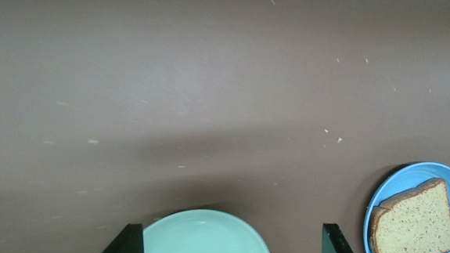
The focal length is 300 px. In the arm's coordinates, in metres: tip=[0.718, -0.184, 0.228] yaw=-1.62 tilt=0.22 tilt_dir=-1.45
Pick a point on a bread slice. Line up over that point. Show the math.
Bread slice: pixel (412, 229)
Going straight down, the gripper lands at: (206, 155)
Error right in the picture ≈ 0.297 m
Error up in the picture ≈ -0.127 m
Picture right, in the arm's axes = (cos(yaw), sin(yaw)) = (cos(-1.62), sin(-1.62)) = (-0.049, -0.999)
Picture up, in the arm's axes = (-sin(yaw), cos(yaw)) = (0.999, -0.049)
Move = error right · picture right + error up · picture up = 0.297 · (-0.049, -0.999) + (-0.127) · (0.999, -0.049) = (-0.141, -0.290) m
New position = tip + move = (0.718, -0.184) + (-0.141, -0.290) = (0.577, -0.474) m
Length of the move = √((-0.141)² + (-0.290)²) = 0.322 m
Lined up before the move (within 0.02 m)? 0.322 ≥ 0.02, so no
